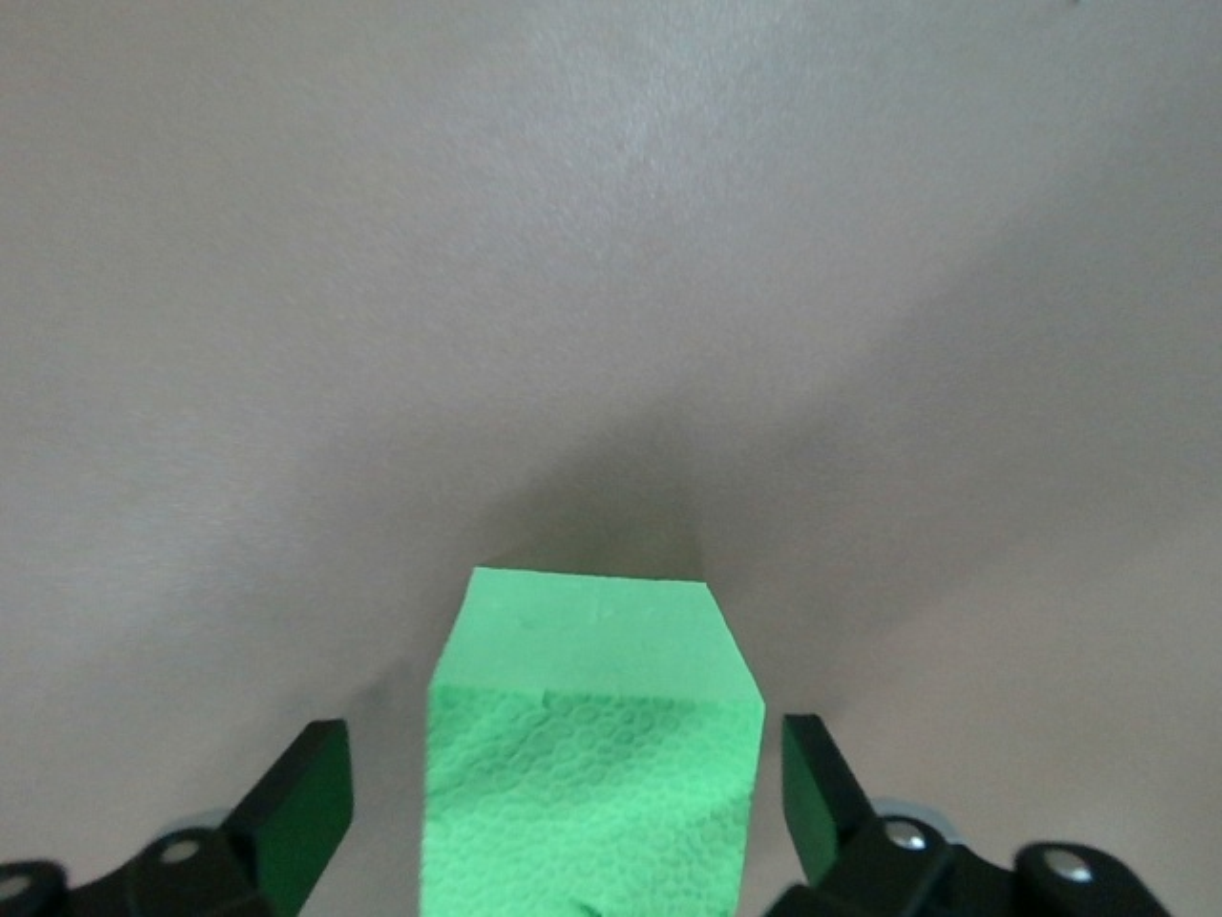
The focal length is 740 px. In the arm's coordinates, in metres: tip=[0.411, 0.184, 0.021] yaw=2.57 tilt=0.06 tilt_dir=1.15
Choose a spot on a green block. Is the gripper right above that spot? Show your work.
Green block: at (596, 707)
Where the gripper would land: (566, 730)
Gap right in the image ≈ 0.007 m
Gap up in the image ≈ 0.022 m
Image right, in the arm's axes = (cos(yaw), sin(yaw)) = (cos(2.57), sin(2.57)) = (-0.841, 0.541)
Image up, in the arm's axes = (-sin(yaw), cos(yaw)) = (-0.541, -0.841)
Move = gap right · image right + gap up · image up = 0.007 · (-0.841, 0.541) + 0.022 · (-0.541, -0.841) = (-0.018, -0.015) m
Target = tip + move = (0.411, 0.184) + (-0.018, -0.015) = (0.393, 0.169) m
Distance to move = √((-0.018)² + (-0.015)²) = 0.023 m
Lined up (within 0.02 m)? 0.023 ≥ 0.02, so no
